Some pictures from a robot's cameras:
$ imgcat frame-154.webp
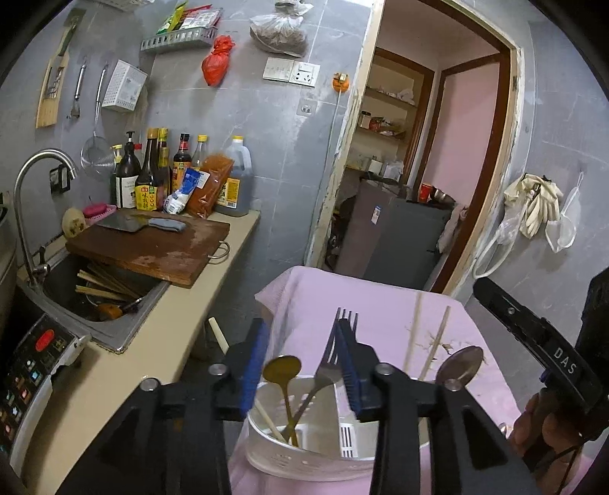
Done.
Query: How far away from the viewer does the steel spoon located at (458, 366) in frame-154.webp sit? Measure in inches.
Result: The camera is separated from the steel spoon located at (458, 366) in frame-154.webp by 6.2 inches.
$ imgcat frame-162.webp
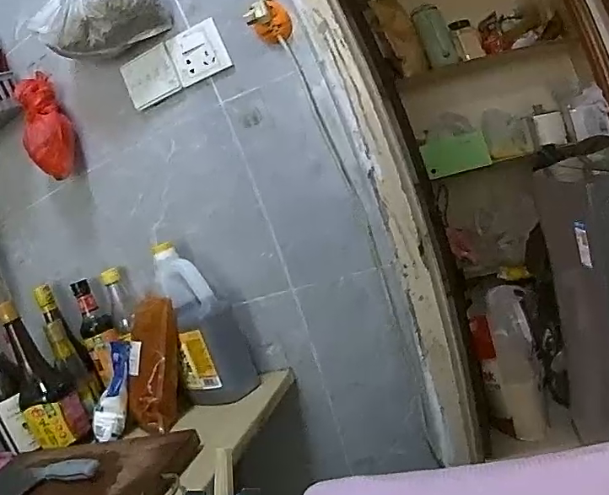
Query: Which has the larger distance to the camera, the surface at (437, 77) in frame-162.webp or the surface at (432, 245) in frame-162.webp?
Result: Out of the surface at (437, 77) in frame-162.webp and the surface at (432, 245) in frame-162.webp, the one further from the camera is the surface at (437, 77) in frame-162.webp.
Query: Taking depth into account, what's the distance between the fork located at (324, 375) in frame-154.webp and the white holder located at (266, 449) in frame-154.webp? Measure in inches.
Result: In the real scene, the fork located at (324, 375) in frame-154.webp and the white holder located at (266, 449) in frame-154.webp are separated by 3.0 inches, point to point.
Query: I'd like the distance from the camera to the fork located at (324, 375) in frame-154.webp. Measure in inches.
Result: Along the camera's viewing axis, the fork located at (324, 375) in frame-154.webp is 6.5 inches out.
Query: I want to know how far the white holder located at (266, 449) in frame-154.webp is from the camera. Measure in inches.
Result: The camera's distance to the white holder located at (266, 449) in frame-154.webp comes out to 5.3 inches.
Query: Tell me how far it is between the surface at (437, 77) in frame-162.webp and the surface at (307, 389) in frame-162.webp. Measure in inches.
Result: A string stretched from the surface at (437, 77) in frame-162.webp to the surface at (307, 389) in frame-162.webp would measure 60.3 inches.
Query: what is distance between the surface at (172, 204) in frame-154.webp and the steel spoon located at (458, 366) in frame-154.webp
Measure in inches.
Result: The segment joining the surface at (172, 204) in frame-154.webp and the steel spoon located at (458, 366) in frame-154.webp has a length of 29.2 inches.
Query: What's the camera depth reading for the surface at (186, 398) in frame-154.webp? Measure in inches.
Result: The camera is separated from the surface at (186, 398) in frame-154.webp by 2.5 inches.
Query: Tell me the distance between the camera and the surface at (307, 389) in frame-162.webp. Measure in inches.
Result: The surface at (307, 389) in frame-162.webp sits 31.5 inches from the camera.
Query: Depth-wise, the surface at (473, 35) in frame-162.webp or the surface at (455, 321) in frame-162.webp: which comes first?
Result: Comparing the surface at (473, 35) in frame-162.webp with the surface at (455, 321) in frame-162.webp, the nearer to the camera is the surface at (455, 321) in frame-162.webp.
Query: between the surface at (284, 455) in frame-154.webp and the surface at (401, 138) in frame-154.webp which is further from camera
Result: Between the surface at (284, 455) in frame-154.webp and the surface at (401, 138) in frame-154.webp, the greater distance from the camera belongs to the surface at (401, 138) in frame-154.webp.
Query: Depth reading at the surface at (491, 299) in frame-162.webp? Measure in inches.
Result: The surface at (491, 299) in frame-162.webp appears at a camera distance of 64.7 inches.
